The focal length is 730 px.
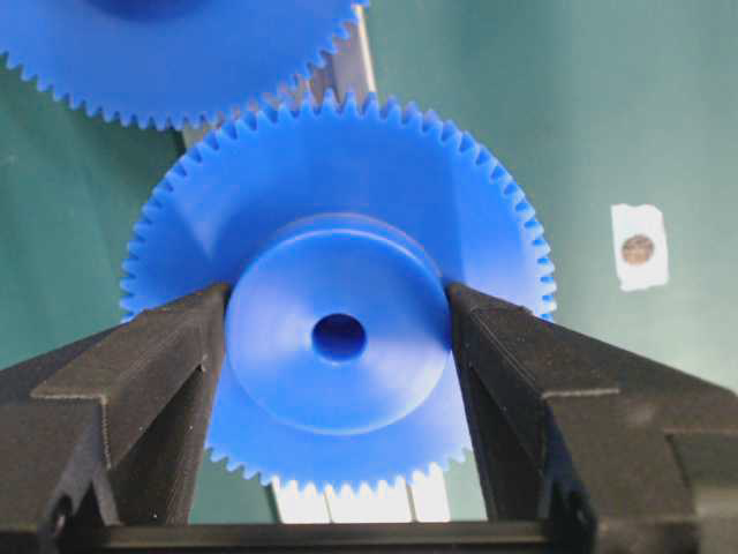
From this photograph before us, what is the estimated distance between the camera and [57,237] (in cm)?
28.3

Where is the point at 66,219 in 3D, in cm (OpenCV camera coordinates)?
(-11.1, -2.0, 28.0)

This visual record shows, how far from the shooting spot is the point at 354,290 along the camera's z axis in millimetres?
153

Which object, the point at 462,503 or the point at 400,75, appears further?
the point at 462,503

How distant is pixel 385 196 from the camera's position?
0.162 m

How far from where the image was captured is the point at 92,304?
11.51 inches

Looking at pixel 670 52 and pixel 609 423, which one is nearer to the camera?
pixel 609 423

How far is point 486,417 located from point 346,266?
0.041 m

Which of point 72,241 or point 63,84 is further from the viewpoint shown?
point 72,241

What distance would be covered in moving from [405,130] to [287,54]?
2.26 inches

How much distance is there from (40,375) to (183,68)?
11.5 cm

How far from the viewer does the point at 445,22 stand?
0.824ft

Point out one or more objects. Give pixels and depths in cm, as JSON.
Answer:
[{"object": "small gear", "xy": [336, 300], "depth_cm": 15.4}]

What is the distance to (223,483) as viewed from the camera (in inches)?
12.76

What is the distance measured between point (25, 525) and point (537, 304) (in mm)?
123

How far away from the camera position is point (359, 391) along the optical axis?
6.38 inches

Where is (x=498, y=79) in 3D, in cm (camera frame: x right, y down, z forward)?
(5.1, -6.8, 26.0)

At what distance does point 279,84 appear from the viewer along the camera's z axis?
0.199 metres
